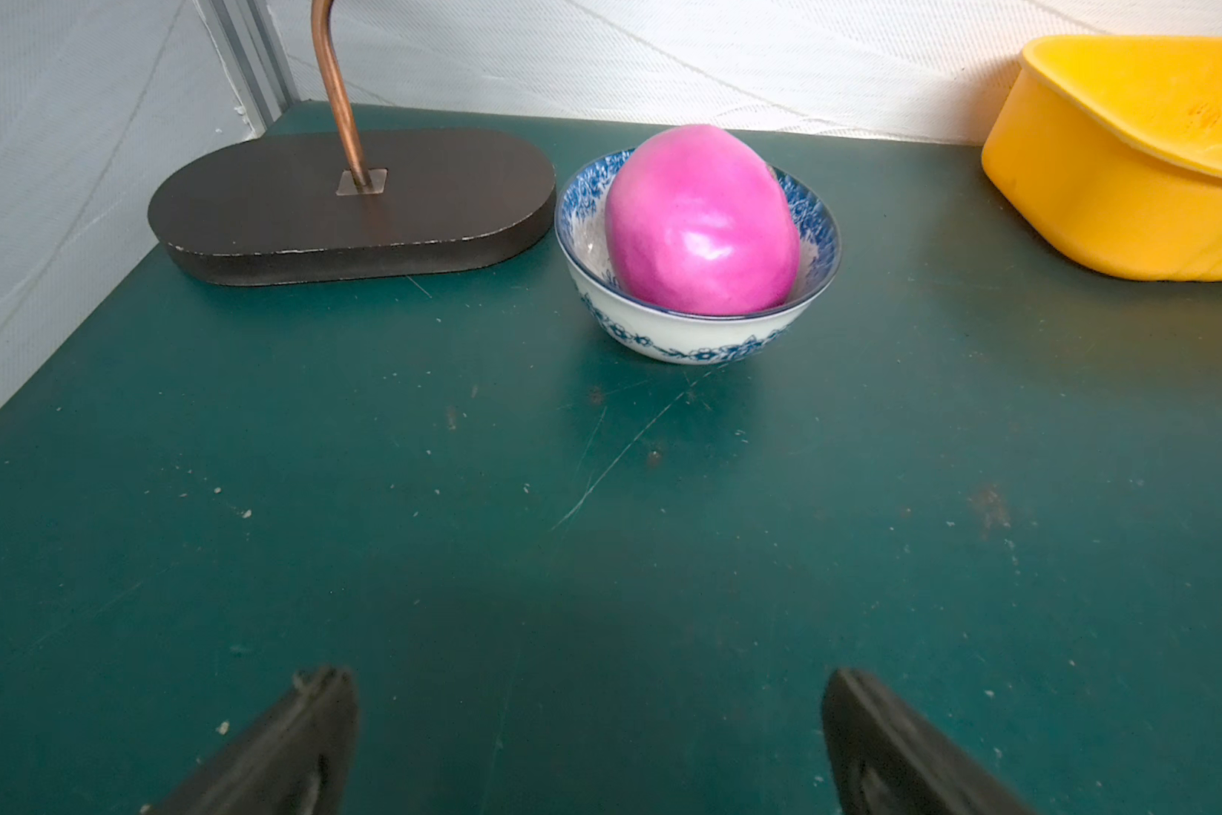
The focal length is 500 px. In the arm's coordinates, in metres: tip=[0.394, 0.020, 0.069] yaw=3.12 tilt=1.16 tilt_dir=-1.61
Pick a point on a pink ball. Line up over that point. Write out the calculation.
Pink ball: pixel (695, 223)
Spot straight below the gripper: (585, 749)
Gap right in the picture ≈ 0.036 m
Gap up in the picture ≈ 0.136 m
Picture right, in the arm's axes = (cos(yaw), sin(yaw)) = (cos(3.12), sin(3.12)) = (-1.000, 0.022)
Picture up, in the arm's axes = (-sin(yaw), cos(yaw)) = (-0.022, -1.000)
Move = gap right × picture right + gap up × picture up = 0.036 × (-1.000, 0.022) + 0.136 × (-0.022, -1.000) = (-0.039, -0.135) m
Target = tip + move = (0.394, 0.020) + (-0.039, -0.135) = (0.355, -0.115) m
Distance to move = √((-0.039)² + (-0.135)²) = 0.141 m
Lined up to begin with (within 0.02 m)? 0.141 ≥ 0.02, so no
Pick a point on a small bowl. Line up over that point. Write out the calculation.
Small bowl: pixel (688, 338)
Spot straight below the gripper: (585, 749)
Gap right in the picture ≈ 0.037 m
Gap up in the picture ≈ 0.114 m
Picture right, in the arm's axes = (cos(yaw), sin(yaw)) = (cos(3.12), sin(3.12)) = (-1.000, 0.022)
Picture up, in the arm's axes = (-sin(yaw), cos(yaw)) = (-0.022, -1.000)
Move = gap right × picture right + gap up × picture up = 0.037 × (-1.000, 0.022) + 0.114 × (-0.022, -1.000) = (-0.040, -0.113) m
Target = tip + move = (0.394, 0.020) + (-0.040, -0.113) = (0.354, -0.093) m
Distance to move = √((-0.040)² + (-0.113)²) = 0.120 m
Lined up to begin with (within 0.02 m)? 0.120 ≥ 0.02, so no
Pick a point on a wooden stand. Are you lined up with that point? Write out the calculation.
Wooden stand: pixel (349, 208)
Spot straight below the gripper: (585, 749)
Gap right in the picture ≈ -0.127 m
Gap up in the picture ≈ 0.227 m
Picture right, in the arm's axes = (cos(yaw), sin(yaw)) = (cos(3.12), sin(3.12)) = (-1.000, 0.022)
Picture up, in the arm's axes = (-sin(yaw), cos(yaw)) = (-0.022, -1.000)
Move = gap right × picture right + gap up × picture up = -0.127 × (-1.000, 0.022) + 0.227 × (-0.022, -1.000) = (0.122, -0.230) m
Target = tip + move = (0.394, 0.020) + (0.122, -0.230) = (0.516, -0.210) m
Distance to move = √(0.122² + (-0.230)²) = 0.260 m
Lined up (within 0.02 m)? 0.260 ≥ 0.02, so no
